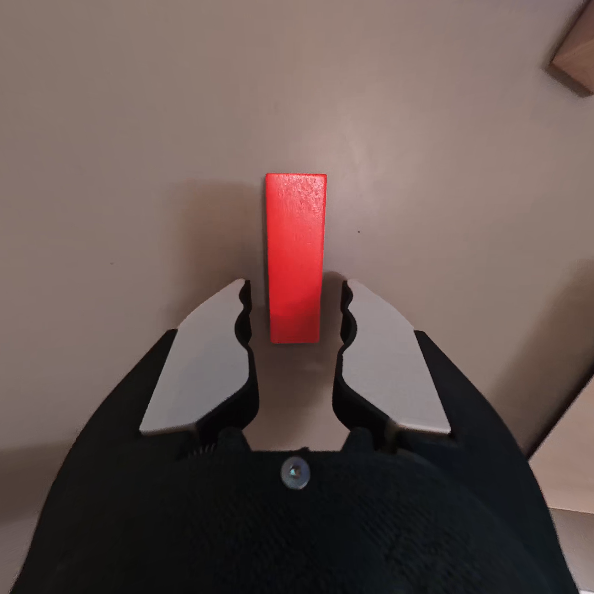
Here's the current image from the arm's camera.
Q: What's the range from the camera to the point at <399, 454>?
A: 6.2 cm
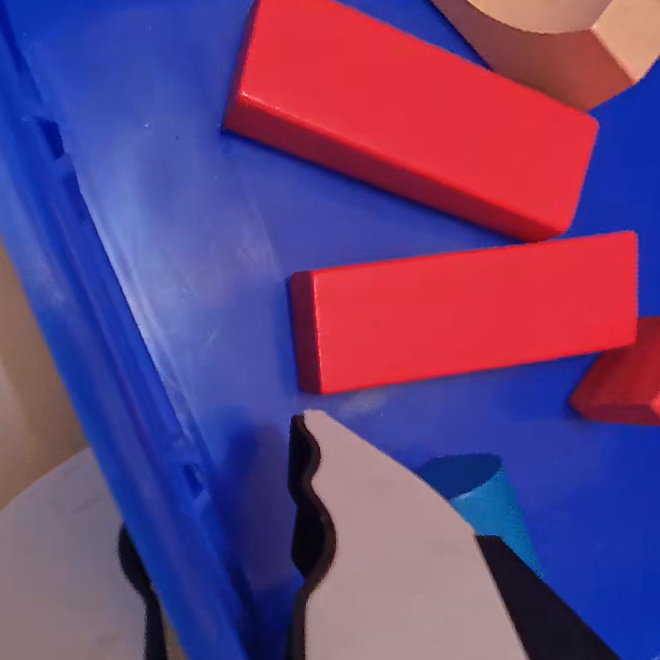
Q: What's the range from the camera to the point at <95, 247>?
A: 15.2 cm
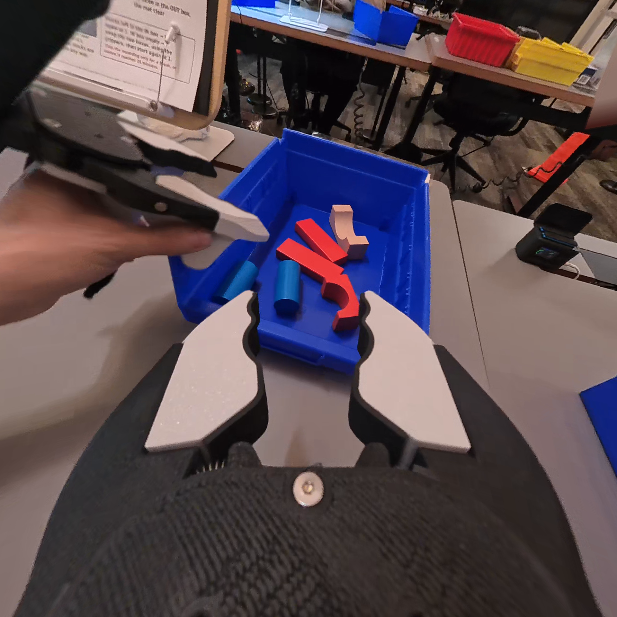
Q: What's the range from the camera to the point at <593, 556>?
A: 23.8 cm
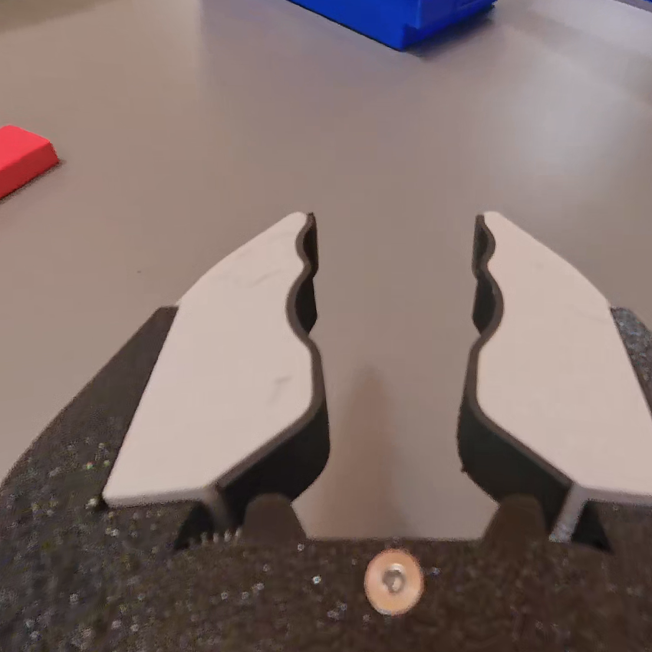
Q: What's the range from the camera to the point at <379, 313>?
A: 22.6 cm
